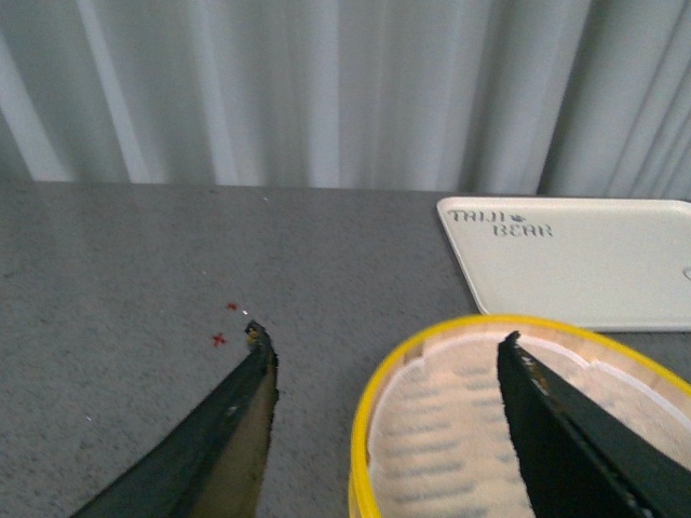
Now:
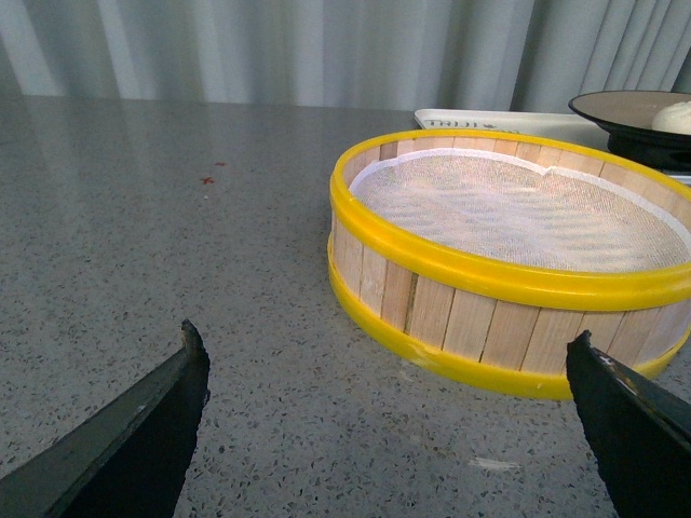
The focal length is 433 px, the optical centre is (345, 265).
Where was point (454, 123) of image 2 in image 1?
[479, 215]
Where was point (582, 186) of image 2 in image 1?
[631, 391]
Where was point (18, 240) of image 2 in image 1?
[18, 465]
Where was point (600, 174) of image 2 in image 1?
[653, 386]
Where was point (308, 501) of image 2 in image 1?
out of view
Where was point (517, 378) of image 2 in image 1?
out of view
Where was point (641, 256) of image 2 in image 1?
out of view
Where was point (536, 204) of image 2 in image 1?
hidden
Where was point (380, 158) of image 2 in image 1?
[405, 362]
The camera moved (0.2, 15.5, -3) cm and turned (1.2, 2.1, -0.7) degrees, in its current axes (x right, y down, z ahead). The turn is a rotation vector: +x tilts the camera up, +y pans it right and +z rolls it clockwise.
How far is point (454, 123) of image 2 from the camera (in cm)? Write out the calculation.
Same point in image 1: (479, 215)
Lens distortion: small
Without the rotation = (479, 215) rotated by (-1.2, -2.1, 0.7) degrees = (462, 226)
Shift in y = 226 − 123 = 103 px
Pixels from centre = 226 − 265 = -39 px
Depth = (focal length × move down − pixels from centre × move ahead) / shift = (433 × 15.5 − (-39) × (-3)) / 103 = (6711.5 − 117) / 103 = 6594.5 / 103 = 64.0 cm
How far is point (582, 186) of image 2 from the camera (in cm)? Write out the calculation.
Same point in image 1: (631, 391)
Lens distortion: small
Without the rotation = (631, 391) rotated by (-1.2, -2.1, 0.7) degrees = (609, 401)
Shift in y = 401 − 186 = 215 px
Pixels from centre = 401 − 265 = 136 px
Depth = (focal length × move down − pixels from centre × move ahead) / shift = (433 × 15.5 − 136 × (-3)) / 215 = (6711.5 − (-408)) / 215 = 7119.5 / 215 = 33.1 cm
